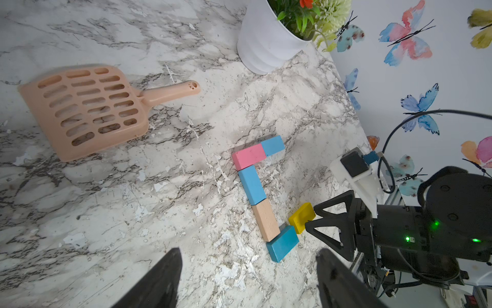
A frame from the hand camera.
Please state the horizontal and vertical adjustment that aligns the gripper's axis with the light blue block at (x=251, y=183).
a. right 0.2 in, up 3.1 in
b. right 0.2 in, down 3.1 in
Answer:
b
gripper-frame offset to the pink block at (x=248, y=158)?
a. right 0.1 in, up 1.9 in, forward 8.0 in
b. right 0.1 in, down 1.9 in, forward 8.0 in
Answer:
b
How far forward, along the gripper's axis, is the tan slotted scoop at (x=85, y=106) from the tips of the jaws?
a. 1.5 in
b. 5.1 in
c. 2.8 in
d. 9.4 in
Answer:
b
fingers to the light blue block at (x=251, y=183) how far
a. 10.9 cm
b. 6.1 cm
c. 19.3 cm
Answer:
c
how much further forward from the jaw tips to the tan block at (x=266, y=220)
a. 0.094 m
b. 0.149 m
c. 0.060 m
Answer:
b
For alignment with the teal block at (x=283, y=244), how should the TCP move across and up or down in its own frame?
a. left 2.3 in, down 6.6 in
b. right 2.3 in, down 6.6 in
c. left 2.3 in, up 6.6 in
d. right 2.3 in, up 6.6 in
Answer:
b
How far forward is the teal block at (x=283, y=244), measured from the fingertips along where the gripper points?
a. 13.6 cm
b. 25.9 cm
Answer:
a
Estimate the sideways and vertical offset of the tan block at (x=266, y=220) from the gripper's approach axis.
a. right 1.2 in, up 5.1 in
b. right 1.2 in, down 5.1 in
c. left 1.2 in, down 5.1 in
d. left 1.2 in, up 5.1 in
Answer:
b
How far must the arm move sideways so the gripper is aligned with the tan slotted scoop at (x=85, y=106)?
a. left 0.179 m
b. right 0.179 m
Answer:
a
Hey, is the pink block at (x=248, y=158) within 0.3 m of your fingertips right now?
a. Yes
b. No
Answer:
a
